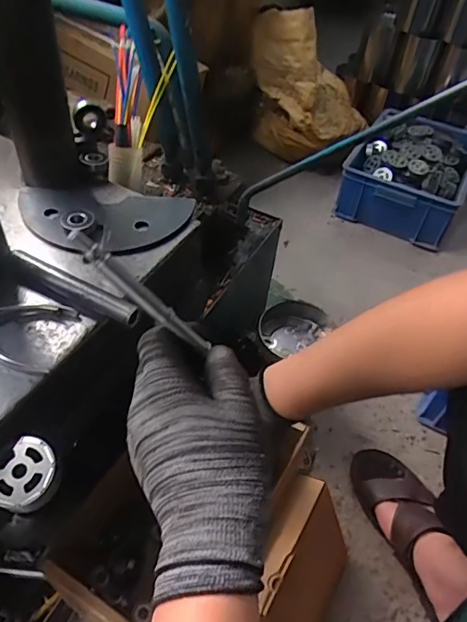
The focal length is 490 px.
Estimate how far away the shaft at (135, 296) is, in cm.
30.0
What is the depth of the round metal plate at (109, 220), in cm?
52.7
